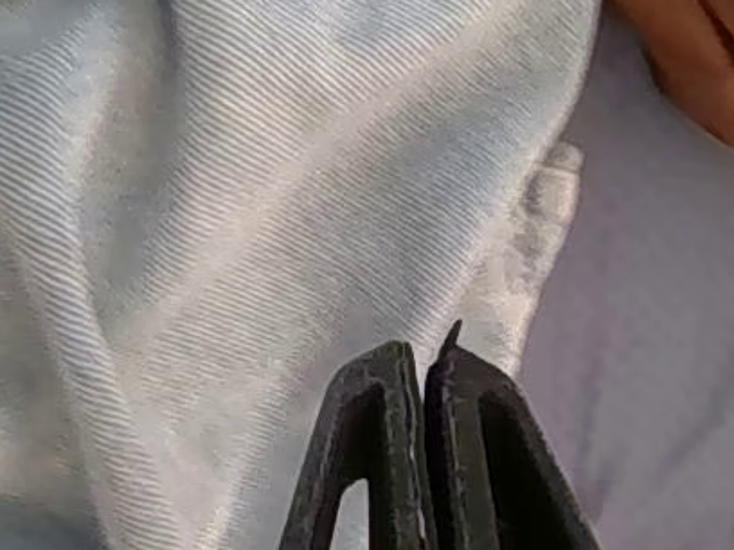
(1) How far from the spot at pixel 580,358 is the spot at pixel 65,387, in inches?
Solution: Best guess: 7.3 inches.
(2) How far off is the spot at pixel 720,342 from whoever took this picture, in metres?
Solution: 0.362 metres or so.
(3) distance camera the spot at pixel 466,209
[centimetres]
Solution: That's 23.8 centimetres.
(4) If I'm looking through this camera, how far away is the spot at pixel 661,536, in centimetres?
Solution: About 38.5 centimetres.
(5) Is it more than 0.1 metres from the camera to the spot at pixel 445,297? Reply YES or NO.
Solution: YES.
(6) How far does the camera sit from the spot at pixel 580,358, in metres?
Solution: Somewhere near 0.326 metres.
